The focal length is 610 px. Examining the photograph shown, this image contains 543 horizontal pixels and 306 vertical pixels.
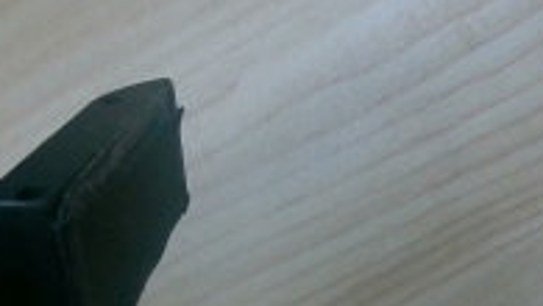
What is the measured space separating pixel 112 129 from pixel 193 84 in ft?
0.365

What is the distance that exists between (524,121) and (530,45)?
2.4 centimetres

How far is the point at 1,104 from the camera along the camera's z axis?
8.57 inches

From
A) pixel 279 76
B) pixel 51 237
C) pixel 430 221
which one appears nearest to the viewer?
pixel 51 237

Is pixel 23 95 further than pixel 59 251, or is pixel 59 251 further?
pixel 23 95

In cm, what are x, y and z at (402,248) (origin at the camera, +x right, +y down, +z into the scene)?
(3.7, 2.7, 16.9)

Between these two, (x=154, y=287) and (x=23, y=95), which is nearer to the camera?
(x=154, y=287)

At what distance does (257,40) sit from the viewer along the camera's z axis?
0.199 meters

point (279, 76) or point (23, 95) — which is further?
point (23, 95)

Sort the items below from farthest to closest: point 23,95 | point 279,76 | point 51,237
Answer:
point 23,95, point 279,76, point 51,237

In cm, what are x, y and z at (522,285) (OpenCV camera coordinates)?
(6.8, 3.6, 15.7)

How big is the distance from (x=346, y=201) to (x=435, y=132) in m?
0.034

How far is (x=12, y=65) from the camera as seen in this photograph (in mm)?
221

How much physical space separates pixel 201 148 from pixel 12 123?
0.067m

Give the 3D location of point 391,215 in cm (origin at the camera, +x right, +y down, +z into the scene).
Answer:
(3.5, 1.8, 17.2)

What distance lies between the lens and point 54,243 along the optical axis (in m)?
0.074

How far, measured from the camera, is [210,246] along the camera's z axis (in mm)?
185

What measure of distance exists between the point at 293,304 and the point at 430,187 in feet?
0.168

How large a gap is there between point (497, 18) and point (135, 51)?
11.9 centimetres

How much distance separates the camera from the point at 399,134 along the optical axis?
0.583 feet

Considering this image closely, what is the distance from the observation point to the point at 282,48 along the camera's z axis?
0.641ft

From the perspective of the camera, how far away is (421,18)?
0.608ft

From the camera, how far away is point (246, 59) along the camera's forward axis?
19.8 cm
